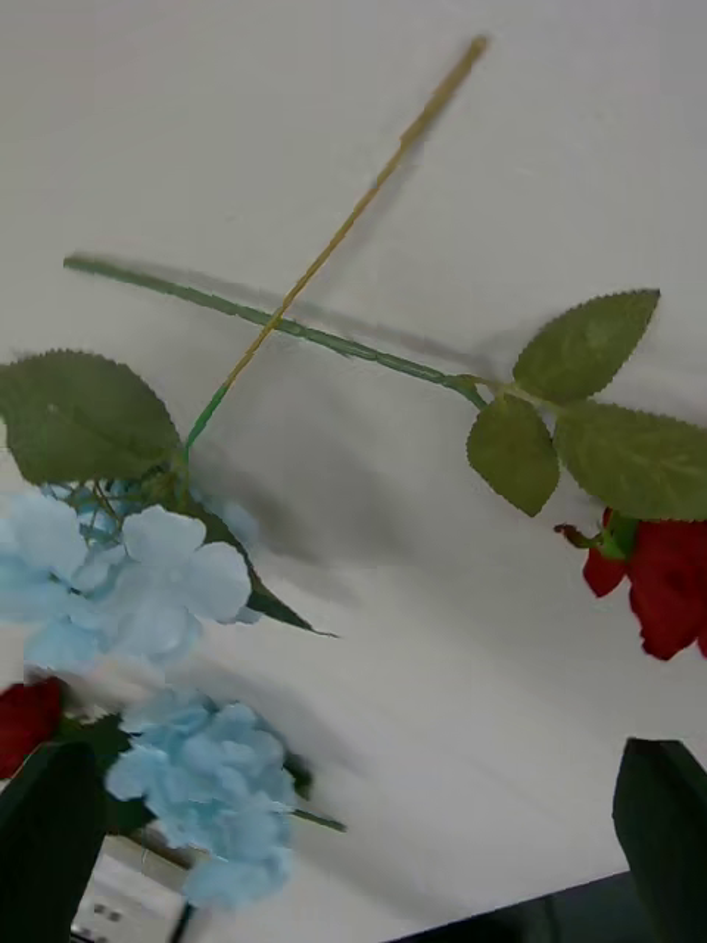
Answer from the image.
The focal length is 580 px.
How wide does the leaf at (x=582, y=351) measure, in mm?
29
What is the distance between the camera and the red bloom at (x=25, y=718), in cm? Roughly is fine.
51
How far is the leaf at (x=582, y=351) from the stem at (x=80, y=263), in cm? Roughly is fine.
23
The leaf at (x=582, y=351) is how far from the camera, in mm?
223
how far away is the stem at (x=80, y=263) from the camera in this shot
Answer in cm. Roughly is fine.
27
